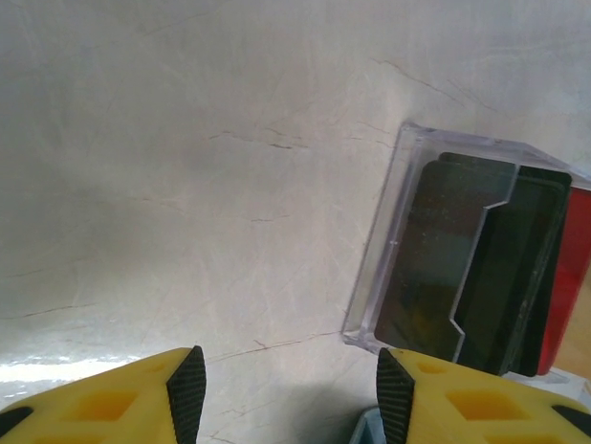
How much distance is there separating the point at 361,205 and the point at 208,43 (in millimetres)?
90

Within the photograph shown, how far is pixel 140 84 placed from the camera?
102mm

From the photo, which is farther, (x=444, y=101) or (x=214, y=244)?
(x=444, y=101)

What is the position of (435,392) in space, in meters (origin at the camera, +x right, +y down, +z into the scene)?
(0.025, 0.031, 0.067)

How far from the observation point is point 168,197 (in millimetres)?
114

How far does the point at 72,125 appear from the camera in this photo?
0.095m

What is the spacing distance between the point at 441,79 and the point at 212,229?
5.17 inches

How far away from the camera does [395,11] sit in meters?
0.152

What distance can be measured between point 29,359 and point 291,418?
113mm

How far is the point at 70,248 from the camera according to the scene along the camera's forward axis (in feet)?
0.330

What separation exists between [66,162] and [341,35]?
0.103 m

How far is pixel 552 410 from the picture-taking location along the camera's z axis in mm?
61

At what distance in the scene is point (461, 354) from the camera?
0.163 metres

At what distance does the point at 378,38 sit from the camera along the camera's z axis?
0.150 metres

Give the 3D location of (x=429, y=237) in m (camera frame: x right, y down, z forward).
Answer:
(0.061, 0.007, 0.172)

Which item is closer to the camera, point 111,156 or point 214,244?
point 111,156

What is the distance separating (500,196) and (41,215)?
164mm

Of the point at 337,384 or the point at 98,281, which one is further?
the point at 337,384

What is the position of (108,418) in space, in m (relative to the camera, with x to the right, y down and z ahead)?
(-0.035, 0.037, 0.069)

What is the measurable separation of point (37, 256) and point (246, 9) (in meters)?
0.093

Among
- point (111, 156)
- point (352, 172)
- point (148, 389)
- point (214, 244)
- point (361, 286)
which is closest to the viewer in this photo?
point (148, 389)

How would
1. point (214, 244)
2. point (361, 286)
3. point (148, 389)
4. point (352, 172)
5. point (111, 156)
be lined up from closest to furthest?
point (148, 389), point (111, 156), point (214, 244), point (352, 172), point (361, 286)

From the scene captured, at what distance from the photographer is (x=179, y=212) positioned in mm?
117
